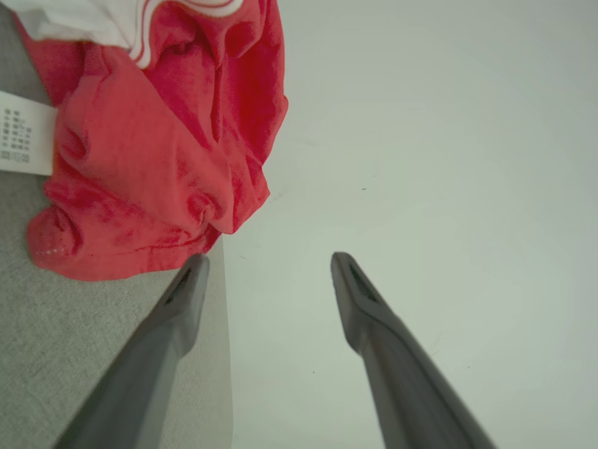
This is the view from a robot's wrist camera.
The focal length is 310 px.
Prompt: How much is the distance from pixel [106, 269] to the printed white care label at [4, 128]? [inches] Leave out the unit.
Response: 3

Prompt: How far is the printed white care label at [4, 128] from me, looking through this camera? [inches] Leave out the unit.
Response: 3

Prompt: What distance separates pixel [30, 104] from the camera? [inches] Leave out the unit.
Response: 4

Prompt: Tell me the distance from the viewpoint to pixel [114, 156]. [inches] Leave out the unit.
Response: 4

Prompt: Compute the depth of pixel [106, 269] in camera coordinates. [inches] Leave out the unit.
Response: 5

